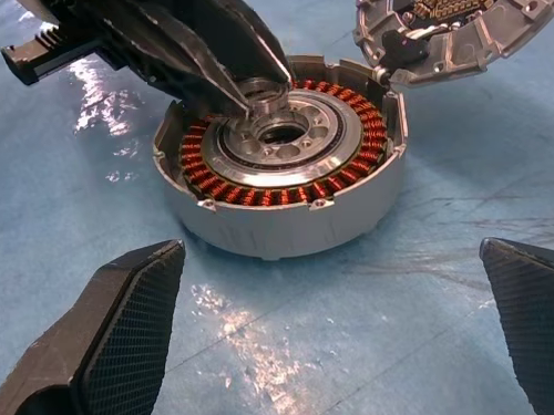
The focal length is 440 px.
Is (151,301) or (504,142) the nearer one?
(151,301)

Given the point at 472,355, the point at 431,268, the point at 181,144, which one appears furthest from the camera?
the point at 181,144

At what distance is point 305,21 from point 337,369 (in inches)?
8.82

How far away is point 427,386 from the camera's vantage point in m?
0.13

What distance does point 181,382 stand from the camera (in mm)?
138

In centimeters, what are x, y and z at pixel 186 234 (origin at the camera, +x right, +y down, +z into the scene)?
(-3.6, 1.1, 17.8)

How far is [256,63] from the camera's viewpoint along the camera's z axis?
0.17m

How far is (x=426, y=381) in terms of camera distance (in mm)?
127

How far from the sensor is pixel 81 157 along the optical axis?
0.22 m

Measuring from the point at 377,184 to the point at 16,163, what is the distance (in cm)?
18.7

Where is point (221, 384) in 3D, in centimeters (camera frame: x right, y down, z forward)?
(-1.7, 5.5, 13.5)

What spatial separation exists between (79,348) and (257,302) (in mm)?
93

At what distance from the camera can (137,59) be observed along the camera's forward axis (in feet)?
0.53

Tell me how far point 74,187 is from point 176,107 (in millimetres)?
68

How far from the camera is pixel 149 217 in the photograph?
187 millimetres

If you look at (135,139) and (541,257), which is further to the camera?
(135,139)

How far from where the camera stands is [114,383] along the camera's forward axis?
0.07 meters

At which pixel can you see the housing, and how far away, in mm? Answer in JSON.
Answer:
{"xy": [278, 206], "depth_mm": 131}
